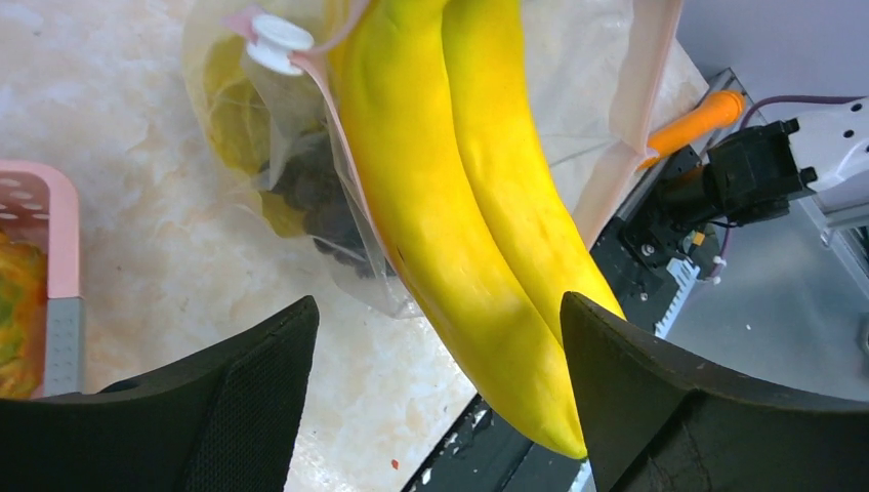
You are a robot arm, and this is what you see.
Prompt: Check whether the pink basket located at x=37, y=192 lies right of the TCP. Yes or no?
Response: no

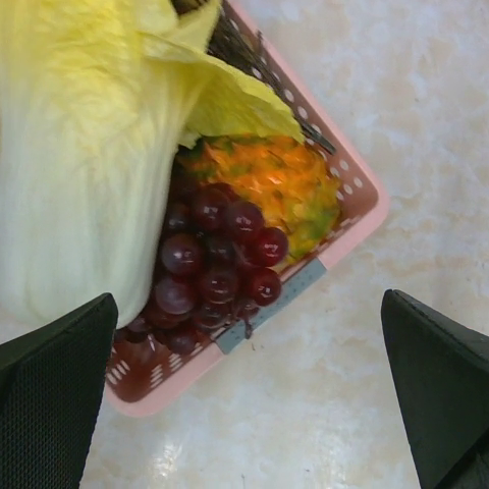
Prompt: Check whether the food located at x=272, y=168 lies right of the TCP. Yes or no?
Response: yes

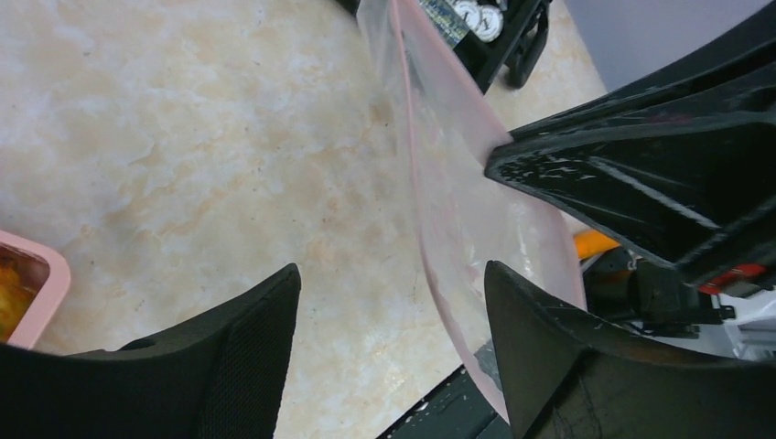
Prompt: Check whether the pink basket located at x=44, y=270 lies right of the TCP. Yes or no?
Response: no

